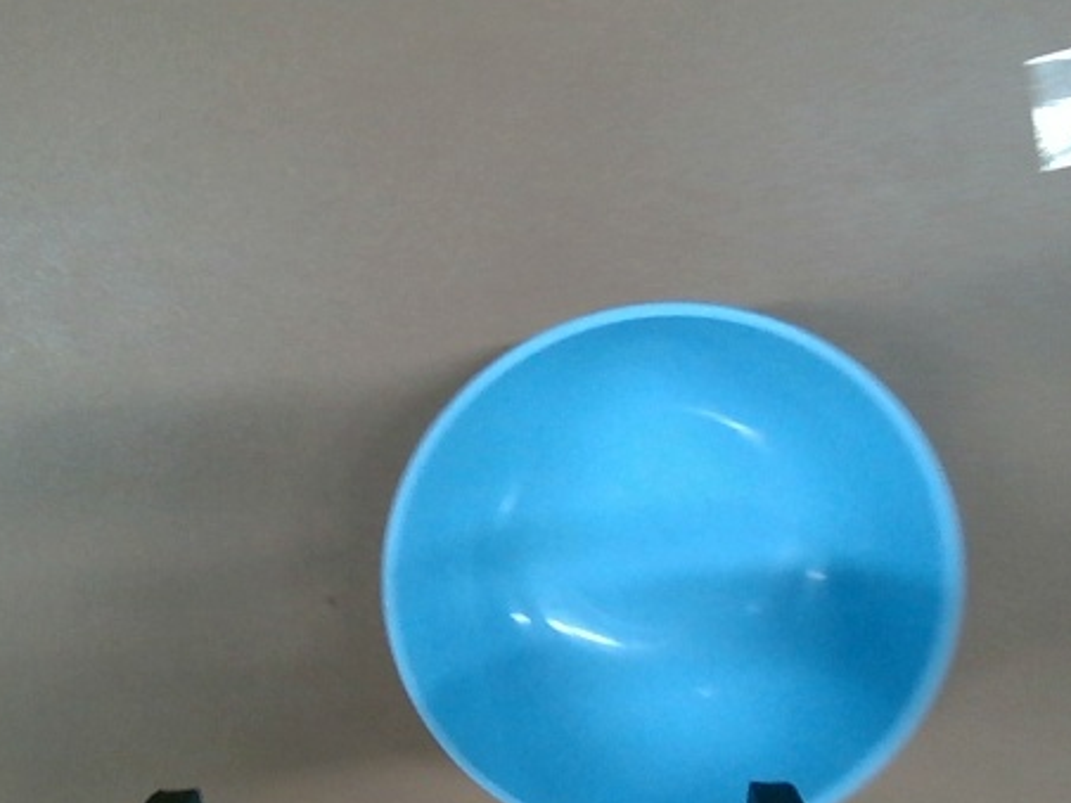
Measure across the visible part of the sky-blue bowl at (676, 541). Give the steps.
Real size: about 13.1 cm
Edge pixels: (401, 676), (941, 476)
Apparent size = sqrt((941 - 401)^2 + (676 - 476)^2) = 576 px
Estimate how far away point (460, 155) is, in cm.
25.2
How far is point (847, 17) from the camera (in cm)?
24.2
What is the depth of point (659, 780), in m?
0.244
